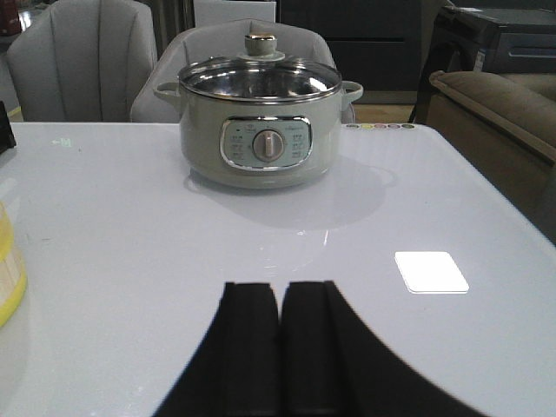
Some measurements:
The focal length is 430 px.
1. how far away is point (413, 194) from the camera in this shot
63.0 cm
2. How far is point (15, 259) located from point (413, 194)?
50.6 cm
3. Answer this for the image: point (15, 259) closer to the camera than point (208, 73)?
yep
4. What's the distance to point (400, 294) from the camera position?
44.1 cm
5. What depth does the camera see point (317, 122) at?
57.2 cm
6. Who's closer to the camera, point (36, 146) or point (498, 77)?
point (36, 146)
7. how far is point (317, 122) from point (208, 73) in real life
18.1 cm
